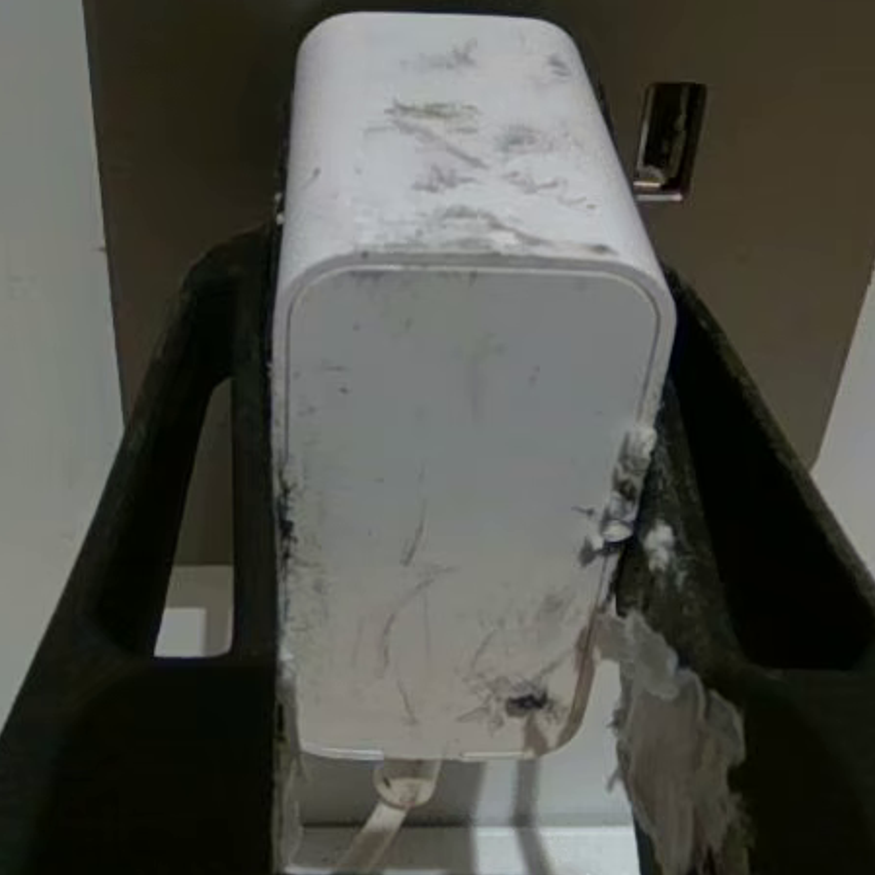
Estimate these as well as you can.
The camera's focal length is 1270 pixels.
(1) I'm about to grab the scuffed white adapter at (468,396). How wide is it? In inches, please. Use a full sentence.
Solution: To grasp the scuffed white adapter at (468,396), the gripper must open about 1.2 inches.
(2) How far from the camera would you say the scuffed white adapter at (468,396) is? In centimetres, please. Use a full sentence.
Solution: The estimated depth of the scuffed white adapter at (468,396) from the camera is 10.1 centimetres.
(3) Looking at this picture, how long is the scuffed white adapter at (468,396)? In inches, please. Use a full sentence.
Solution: The overall length of the scuffed white adapter at (468,396) works out to 2.9 inches.
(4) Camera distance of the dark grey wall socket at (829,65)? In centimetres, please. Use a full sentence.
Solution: From where the picture was taken, the dark grey wall socket at (829,65) is about 13.5 centimetres away.
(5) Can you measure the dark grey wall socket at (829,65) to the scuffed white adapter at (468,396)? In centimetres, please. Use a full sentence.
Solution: The distance separating the dark grey wall socket at (829,65) and the scuffed white adapter at (468,396) is roughly 6.4 centimetres.
